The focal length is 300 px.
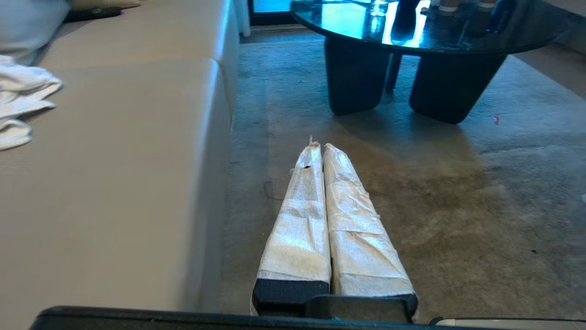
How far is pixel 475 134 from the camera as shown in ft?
3.996

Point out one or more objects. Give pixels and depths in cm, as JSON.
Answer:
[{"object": "round table", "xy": [411, 41], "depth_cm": 83.0}]

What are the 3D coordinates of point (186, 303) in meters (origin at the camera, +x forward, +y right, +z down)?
(0.342, -0.123, 0.154)

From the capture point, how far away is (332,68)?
1.165m

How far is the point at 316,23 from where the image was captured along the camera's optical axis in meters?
0.952

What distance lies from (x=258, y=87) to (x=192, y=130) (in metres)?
1.053

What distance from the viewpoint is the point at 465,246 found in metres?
0.845

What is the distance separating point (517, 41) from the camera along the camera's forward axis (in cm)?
83.4

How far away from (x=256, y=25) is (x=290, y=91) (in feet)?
3.427

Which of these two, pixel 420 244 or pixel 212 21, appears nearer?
pixel 420 244

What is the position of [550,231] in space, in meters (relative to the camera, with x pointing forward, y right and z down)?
(0.873, 0.774, 0.181)

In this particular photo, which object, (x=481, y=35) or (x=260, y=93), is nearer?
(x=481, y=35)

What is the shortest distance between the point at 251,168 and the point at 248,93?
0.558 m

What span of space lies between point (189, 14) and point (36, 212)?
89.8cm

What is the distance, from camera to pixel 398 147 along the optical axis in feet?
3.822

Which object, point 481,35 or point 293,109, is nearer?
point 481,35

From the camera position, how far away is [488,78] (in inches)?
42.77

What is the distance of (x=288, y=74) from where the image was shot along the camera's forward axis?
1.648 metres
